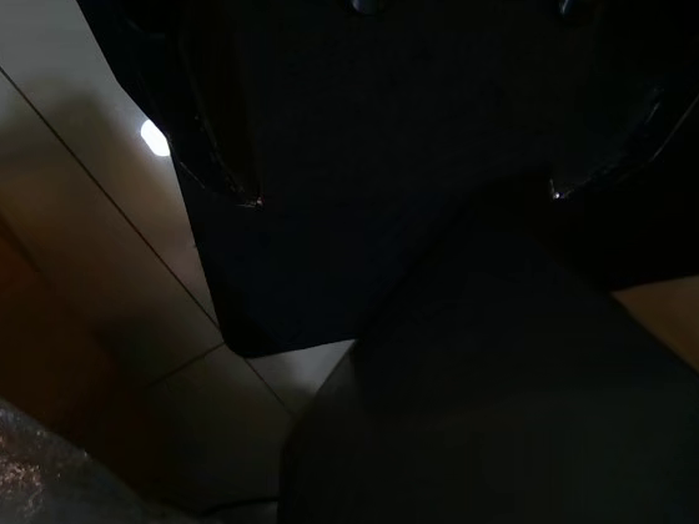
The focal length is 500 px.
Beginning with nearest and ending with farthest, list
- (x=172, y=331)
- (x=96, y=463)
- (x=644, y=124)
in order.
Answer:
(x=644, y=124) → (x=96, y=463) → (x=172, y=331)

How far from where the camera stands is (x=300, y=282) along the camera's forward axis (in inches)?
31.90

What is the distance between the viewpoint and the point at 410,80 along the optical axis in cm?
68.6

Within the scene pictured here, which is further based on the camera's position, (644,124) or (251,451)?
(251,451)

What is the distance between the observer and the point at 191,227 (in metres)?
0.751

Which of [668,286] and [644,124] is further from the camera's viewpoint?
[668,286]

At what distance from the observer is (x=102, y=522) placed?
1.537ft

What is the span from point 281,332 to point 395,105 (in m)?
0.407

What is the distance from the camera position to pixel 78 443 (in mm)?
507

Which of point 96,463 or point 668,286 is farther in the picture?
point 668,286

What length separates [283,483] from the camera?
79.5 cm

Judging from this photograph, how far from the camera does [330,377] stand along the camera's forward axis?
87.4 centimetres

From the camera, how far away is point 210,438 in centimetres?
89.2

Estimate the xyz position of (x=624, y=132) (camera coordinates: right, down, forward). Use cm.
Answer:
(4.8, -2.3, 8.5)

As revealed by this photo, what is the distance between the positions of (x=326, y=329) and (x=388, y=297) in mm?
119

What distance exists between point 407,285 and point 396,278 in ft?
0.076

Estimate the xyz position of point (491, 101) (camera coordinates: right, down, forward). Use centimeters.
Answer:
(20.4, -23.0, 70.8)

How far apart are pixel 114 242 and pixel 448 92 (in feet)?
1.747

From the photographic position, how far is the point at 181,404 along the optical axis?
86.5 centimetres

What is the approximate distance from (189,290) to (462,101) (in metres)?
0.502

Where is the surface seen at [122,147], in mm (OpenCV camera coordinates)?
(-310, -157, 691)

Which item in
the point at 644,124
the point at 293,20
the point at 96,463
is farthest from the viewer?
the point at 293,20

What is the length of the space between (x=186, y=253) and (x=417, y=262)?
364 mm
